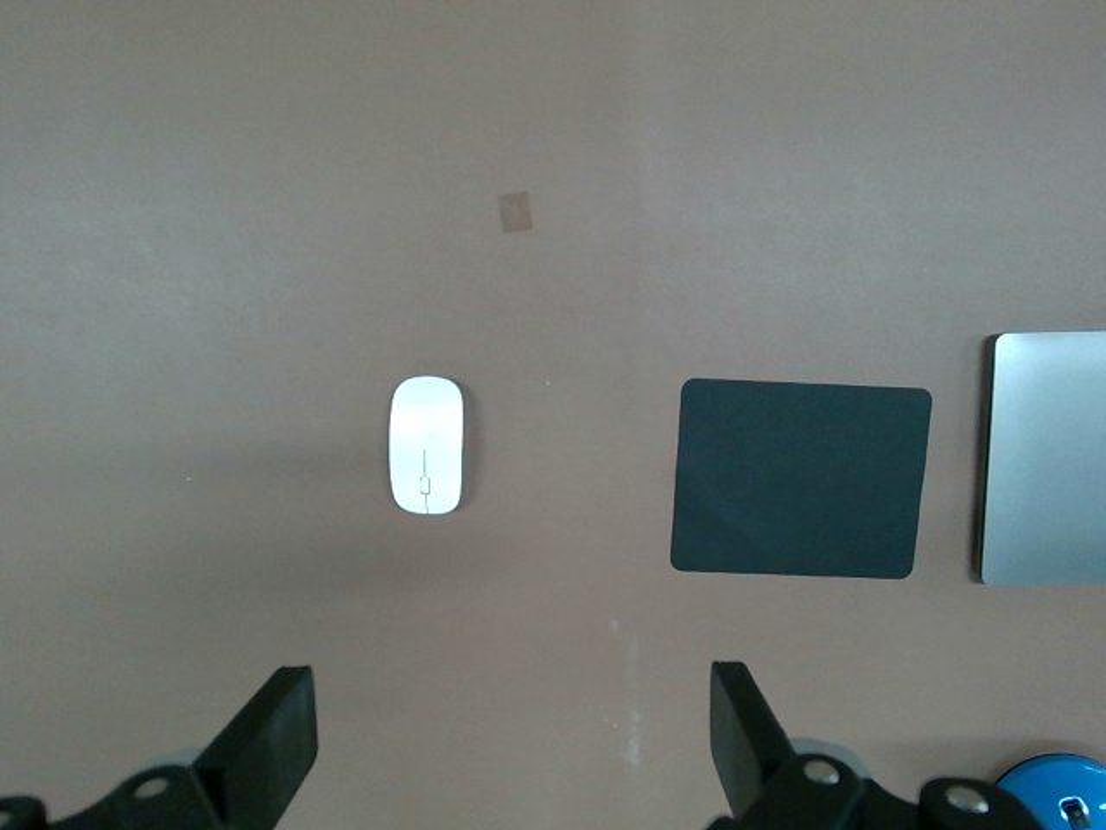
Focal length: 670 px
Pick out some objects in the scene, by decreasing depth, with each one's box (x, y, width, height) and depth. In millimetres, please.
silver laptop: [982, 330, 124, 254]; 553 mm
black mouse pad: [671, 379, 260, 200]; 552 mm
white computer mouse: [389, 375, 74, 140]; 532 mm

